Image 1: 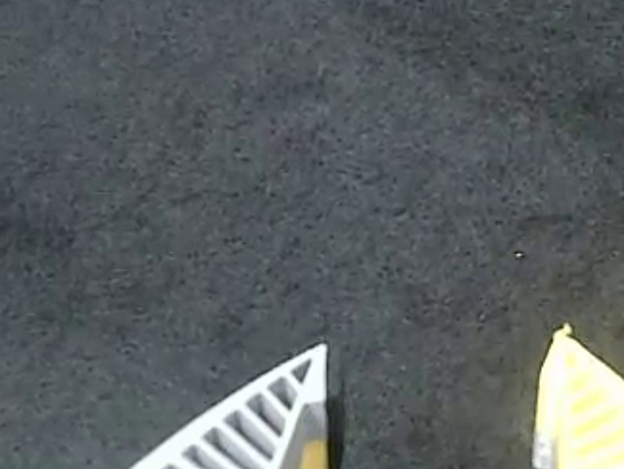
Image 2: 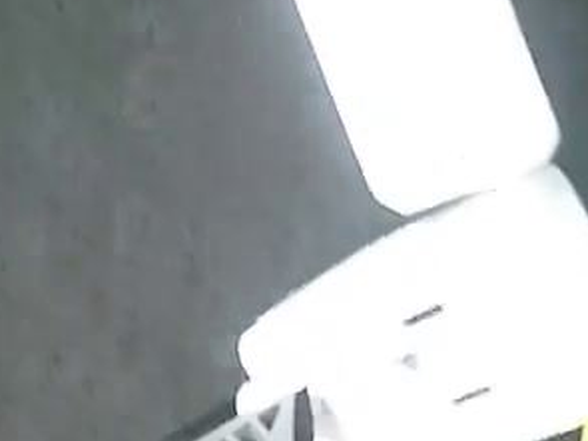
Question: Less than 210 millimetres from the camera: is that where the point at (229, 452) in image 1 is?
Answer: Yes.

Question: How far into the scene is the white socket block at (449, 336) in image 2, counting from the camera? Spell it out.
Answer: One hundred nine millimetres.

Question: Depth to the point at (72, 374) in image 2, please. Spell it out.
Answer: One hundred forty-five millimetres.

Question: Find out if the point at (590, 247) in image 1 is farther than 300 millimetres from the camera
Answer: No.

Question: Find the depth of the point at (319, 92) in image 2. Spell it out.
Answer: One hundred twenty-four millimetres.

